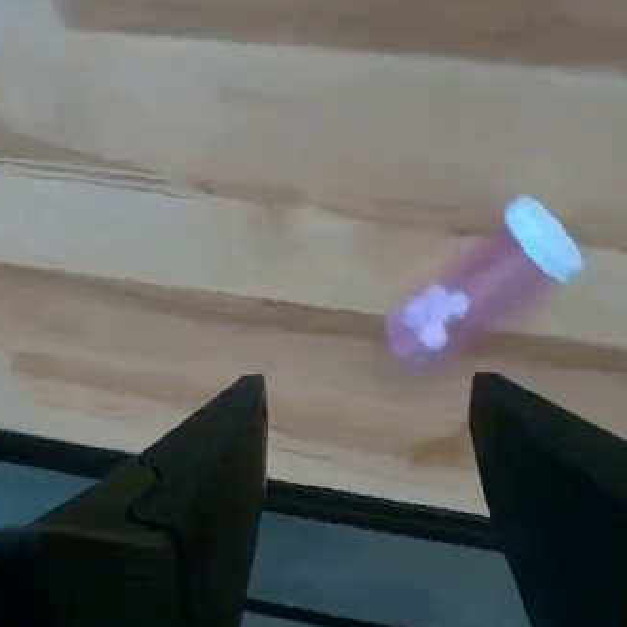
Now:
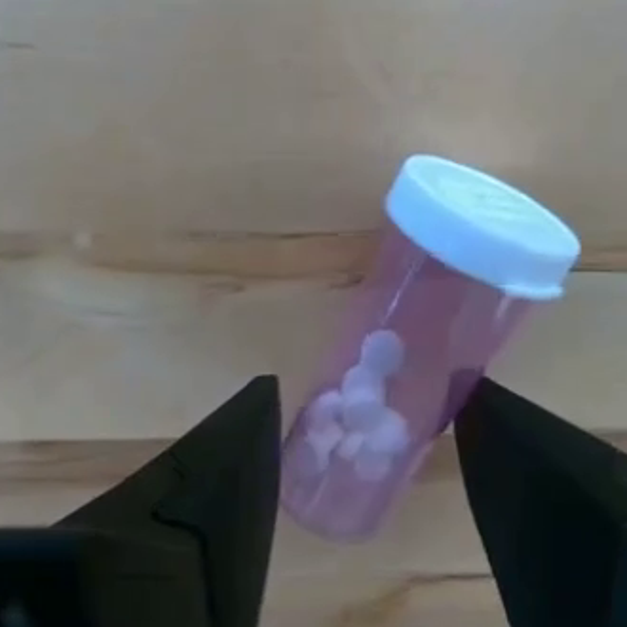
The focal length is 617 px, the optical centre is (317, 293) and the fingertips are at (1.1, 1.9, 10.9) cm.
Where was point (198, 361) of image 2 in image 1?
[367, 268]
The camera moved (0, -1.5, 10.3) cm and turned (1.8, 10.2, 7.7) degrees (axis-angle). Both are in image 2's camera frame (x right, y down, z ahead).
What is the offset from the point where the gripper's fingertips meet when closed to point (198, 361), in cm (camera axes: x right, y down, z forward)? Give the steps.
Same point in image 1: (367, 268)
Lens distortion: small
Corrected for the turn = (367, 268) rotated by (-1.8, -10.2, -7.7) degrees = (255, 288)
Parallax in y = 288 - 361 = -73 px
Pixels from centre = 288 - 293 = -5 px
Depth = (focal length * move down - pixels from centre * move ahead) / parallax = (617 * (-1.5) - (-5) * 10.3) / (-73) = (-925.5 - (-51.5)) / (-73) = -874 / (-73) = 12.0 cm
Right of the camera = (x - centre x) * depth / focal length = (198 - 317) * 12.0 / 617 = -2.3 cm
Down from the camera = (y - centre y) * depth / focal length = (361 - 293) * 12.0 / 617 = 1.3 cm
Offset = (right, down, depth) - fingertips = (-2.3, 1.3, 12.0) - (1.1, 1.9, 10.9) = (-3.4, -0.6, 1.1) cm
Between the fingers? maybe
